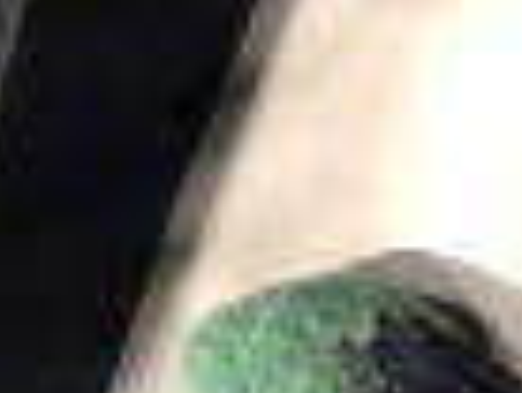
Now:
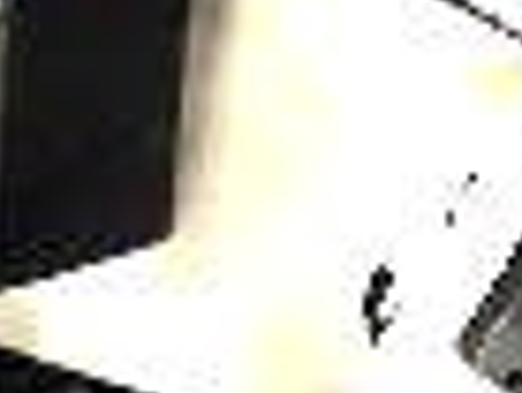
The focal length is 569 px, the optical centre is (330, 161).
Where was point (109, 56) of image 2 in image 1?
[50, 324]
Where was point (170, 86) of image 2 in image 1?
[114, 332]
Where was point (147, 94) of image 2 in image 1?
[87, 342]
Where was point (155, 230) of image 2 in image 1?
out of view
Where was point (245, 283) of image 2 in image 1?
out of view
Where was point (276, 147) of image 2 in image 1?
out of view
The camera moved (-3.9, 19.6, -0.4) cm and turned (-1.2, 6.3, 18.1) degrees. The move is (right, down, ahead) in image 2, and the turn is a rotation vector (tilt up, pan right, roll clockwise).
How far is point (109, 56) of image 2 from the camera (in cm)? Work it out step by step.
In image 1: (50, 324)
Lens distortion: too large to triangulate
Estimated depth ≈ 29.2 cm
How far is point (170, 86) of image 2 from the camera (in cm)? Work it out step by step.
In image 1: (114, 332)
Lens distortion: too large to triangulate
Estimated depth ≈ 34.3 cm
